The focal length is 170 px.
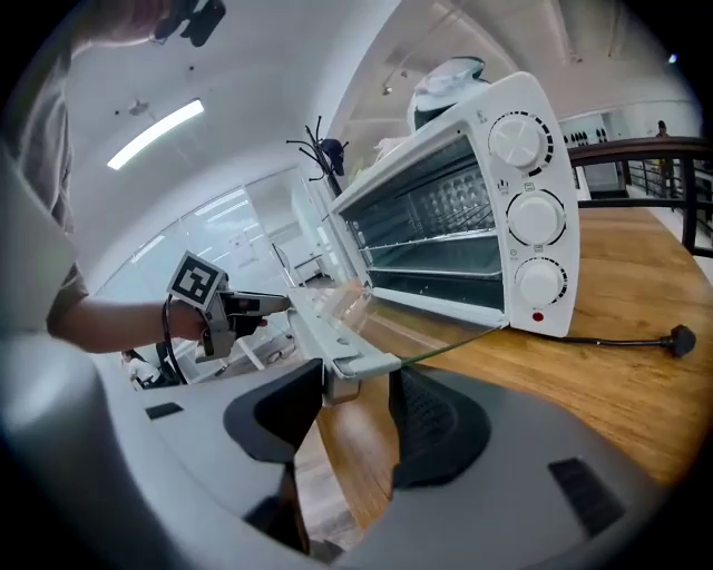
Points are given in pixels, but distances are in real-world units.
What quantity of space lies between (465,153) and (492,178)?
0.065 metres

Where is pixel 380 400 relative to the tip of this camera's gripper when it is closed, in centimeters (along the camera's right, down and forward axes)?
(3.5, 9.9, 8.0)

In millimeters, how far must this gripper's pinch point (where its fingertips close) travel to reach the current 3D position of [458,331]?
205

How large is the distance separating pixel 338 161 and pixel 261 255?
1950 millimetres

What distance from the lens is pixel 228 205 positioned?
199.5 cm

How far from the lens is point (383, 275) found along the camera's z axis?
0.418m

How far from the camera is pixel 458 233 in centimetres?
38.8

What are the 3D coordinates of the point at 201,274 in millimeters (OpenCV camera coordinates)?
(-216, -9, 182)

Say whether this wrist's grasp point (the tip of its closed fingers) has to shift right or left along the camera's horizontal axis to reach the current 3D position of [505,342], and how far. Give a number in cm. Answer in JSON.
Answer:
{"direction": "right", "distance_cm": 19.8}

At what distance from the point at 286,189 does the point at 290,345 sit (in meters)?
2.656

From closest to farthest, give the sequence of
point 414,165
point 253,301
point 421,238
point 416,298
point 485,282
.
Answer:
point 414,165, point 485,282, point 253,301, point 416,298, point 421,238

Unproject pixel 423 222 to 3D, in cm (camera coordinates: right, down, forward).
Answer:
(19.8, -17.7, 47.2)

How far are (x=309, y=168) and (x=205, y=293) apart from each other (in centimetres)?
290.0

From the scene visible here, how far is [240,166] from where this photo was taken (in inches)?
76.02

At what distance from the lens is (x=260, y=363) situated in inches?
62.03

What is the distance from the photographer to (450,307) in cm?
24.3

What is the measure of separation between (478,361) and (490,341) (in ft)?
0.121

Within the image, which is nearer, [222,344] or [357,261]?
[222,344]

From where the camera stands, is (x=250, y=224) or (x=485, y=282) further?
(x=250, y=224)

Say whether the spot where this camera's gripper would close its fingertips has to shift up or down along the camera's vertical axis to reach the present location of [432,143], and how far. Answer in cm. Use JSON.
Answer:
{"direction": "up", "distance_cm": 19.7}

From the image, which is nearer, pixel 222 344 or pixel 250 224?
pixel 222 344

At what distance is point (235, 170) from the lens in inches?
75.53

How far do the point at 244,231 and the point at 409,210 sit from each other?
2517 mm

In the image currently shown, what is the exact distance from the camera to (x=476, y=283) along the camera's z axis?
0.730 ft

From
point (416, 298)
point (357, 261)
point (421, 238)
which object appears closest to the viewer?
point (416, 298)

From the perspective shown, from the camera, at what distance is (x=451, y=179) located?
334 millimetres

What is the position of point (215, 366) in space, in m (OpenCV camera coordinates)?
(-2.249, 1.362, 2.016)
